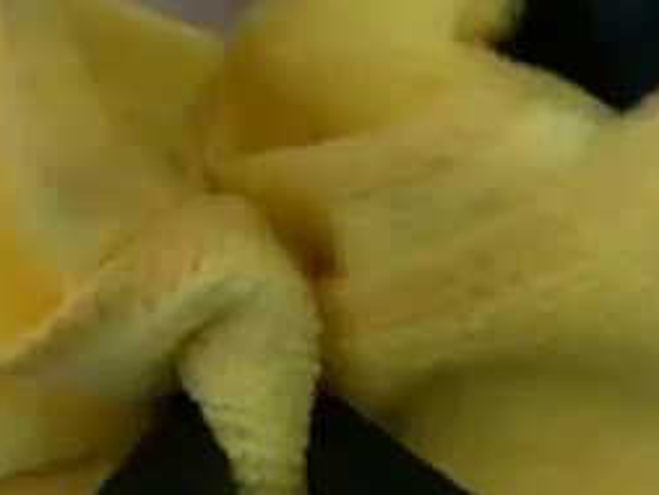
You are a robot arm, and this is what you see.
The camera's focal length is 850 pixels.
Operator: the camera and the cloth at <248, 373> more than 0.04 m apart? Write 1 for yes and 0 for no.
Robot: 1
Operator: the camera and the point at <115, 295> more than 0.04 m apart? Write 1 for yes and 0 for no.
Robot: 1
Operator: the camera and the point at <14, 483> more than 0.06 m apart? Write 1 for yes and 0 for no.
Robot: 1
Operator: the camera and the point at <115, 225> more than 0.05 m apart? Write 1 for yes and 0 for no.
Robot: 1
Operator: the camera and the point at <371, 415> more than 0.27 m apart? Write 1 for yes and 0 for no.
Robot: 0
